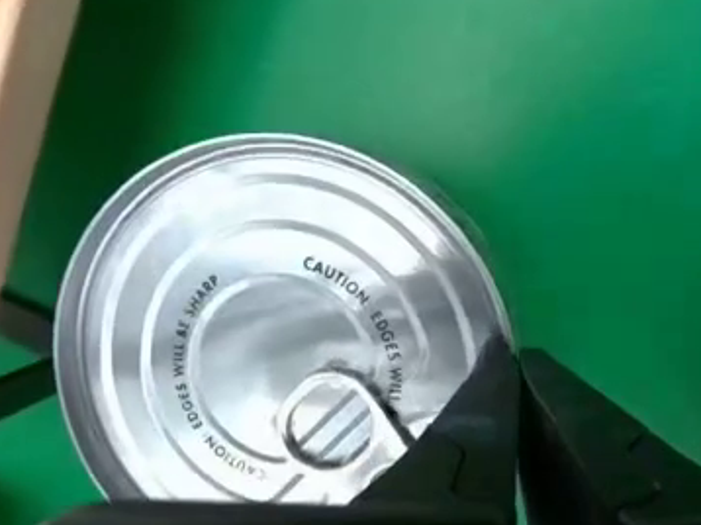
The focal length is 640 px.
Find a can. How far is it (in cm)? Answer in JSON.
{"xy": [279, 320], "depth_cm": 11.3}
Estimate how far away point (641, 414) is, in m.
0.139
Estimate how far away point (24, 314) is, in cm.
15.0
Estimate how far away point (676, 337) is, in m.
0.135
